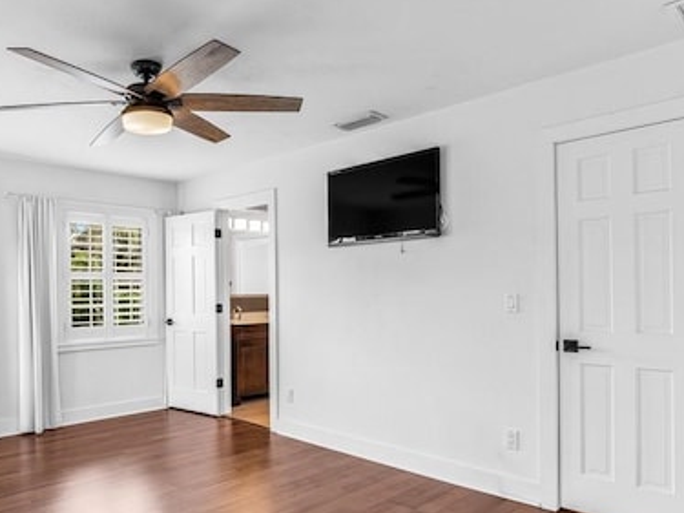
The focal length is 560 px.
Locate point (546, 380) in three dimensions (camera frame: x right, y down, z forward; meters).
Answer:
(1.21, 0.76, 3.57)

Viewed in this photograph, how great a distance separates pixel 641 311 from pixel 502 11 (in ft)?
5.71

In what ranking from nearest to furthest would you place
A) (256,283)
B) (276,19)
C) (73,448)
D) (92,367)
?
(276,19) < (73,448) < (92,367) < (256,283)

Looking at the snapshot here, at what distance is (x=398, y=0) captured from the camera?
8.54 ft

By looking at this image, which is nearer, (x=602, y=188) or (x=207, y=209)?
(x=602, y=188)

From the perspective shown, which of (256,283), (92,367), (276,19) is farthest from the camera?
(256,283)

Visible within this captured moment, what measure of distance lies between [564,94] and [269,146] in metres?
2.30

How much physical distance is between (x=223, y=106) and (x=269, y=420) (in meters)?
3.51

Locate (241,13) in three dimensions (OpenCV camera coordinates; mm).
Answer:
(-468, -1090, 2567)

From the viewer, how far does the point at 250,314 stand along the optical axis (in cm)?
706

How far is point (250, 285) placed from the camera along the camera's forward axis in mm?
7857

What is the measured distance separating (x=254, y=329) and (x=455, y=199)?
322 cm

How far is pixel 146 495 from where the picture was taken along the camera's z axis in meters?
3.32

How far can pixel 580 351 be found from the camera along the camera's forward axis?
3480 mm

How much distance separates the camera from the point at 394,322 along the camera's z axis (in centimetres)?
432

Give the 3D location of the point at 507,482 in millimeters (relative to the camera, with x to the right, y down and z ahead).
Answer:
(1035, 1454, 3664)

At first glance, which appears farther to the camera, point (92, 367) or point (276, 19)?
point (92, 367)

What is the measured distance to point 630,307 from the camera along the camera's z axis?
10.9ft

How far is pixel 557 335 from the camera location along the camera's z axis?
11.7 ft

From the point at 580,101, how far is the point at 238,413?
4186 millimetres

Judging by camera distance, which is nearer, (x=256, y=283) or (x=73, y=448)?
(x=73, y=448)

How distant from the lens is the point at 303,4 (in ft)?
8.37

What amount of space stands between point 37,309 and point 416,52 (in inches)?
154
